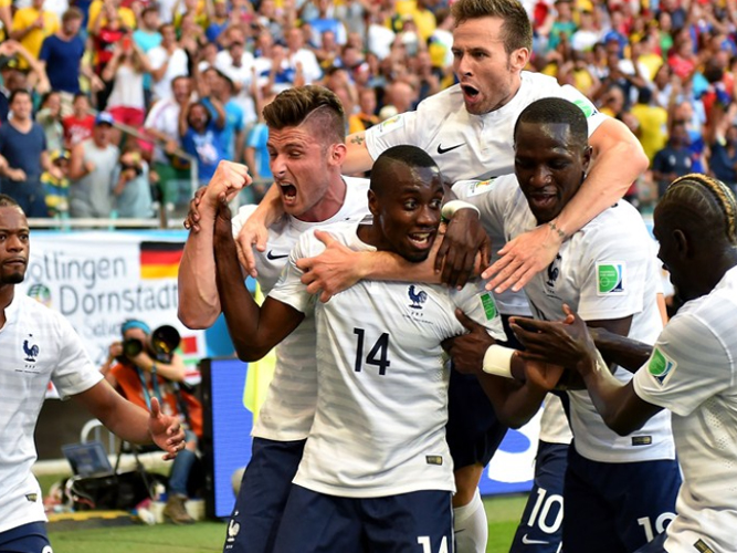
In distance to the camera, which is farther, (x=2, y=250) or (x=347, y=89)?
(x=347, y=89)

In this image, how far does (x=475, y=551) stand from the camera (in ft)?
20.5

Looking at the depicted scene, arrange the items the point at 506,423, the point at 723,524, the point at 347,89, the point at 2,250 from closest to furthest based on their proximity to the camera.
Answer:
the point at 723,524 < the point at 506,423 < the point at 2,250 < the point at 347,89

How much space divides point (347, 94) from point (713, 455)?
35.5ft

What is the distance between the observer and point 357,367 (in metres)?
4.82

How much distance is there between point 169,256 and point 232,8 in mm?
6678

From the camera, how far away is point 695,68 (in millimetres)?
20374

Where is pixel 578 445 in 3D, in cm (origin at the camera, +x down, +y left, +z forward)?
(72, -90, 531)

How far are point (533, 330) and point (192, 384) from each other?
6.88m

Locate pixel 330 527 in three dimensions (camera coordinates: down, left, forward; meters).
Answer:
(0.98, 0.15, 4.84)

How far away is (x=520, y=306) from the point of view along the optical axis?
5731mm

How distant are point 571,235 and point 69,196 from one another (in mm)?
7592

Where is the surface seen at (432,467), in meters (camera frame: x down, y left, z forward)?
(0.75, -0.25, 4.85)

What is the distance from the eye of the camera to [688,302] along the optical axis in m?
4.18

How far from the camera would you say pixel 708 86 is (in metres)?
19.8

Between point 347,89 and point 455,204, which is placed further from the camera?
point 347,89

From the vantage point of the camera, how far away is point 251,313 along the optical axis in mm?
5003

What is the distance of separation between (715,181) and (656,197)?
10621mm

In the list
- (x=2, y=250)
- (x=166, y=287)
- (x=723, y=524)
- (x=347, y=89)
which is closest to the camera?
(x=723, y=524)

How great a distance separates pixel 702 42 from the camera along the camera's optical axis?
855 inches

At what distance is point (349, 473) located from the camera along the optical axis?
480 centimetres

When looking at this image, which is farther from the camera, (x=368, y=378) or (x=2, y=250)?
(x=2, y=250)

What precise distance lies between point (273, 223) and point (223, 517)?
4.96m
